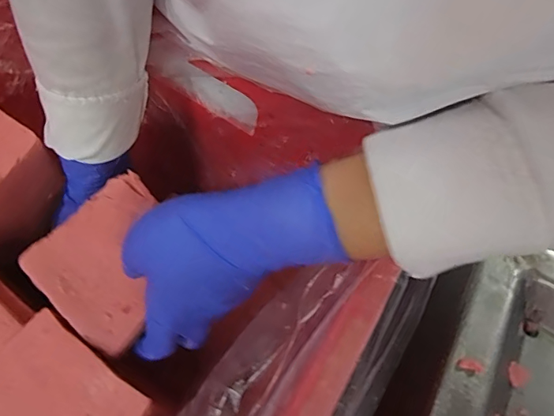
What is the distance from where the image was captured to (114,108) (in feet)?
0.969

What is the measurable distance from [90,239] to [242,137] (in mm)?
148

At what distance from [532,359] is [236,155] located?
257 mm

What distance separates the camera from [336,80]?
0.187 meters

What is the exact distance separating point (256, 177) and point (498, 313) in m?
0.202

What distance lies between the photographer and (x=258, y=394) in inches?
10.74

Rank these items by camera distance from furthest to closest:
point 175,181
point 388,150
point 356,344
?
point 175,181 → point 356,344 → point 388,150

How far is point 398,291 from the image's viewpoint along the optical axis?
9.80 inches

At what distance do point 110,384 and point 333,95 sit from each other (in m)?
0.199

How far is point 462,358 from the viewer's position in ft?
1.015

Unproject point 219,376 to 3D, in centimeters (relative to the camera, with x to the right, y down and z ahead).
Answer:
(-3.6, 9.9, 27.6)

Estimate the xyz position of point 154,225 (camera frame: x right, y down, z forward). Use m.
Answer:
(-0.064, 0.009, 0.226)

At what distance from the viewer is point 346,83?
0.614 ft

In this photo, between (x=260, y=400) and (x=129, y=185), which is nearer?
(x=260, y=400)

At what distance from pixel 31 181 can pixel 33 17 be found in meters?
0.138

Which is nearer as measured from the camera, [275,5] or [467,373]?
[275,5]

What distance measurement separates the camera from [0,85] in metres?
0.370

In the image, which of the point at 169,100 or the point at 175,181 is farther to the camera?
the point at 175,181

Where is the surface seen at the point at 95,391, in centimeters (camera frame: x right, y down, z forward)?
(-10.4, 10.3, 25.1)

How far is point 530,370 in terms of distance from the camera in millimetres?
341

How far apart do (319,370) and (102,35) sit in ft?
0.716

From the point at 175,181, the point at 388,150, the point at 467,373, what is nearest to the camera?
the point at 388,150

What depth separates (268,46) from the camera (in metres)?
0.184
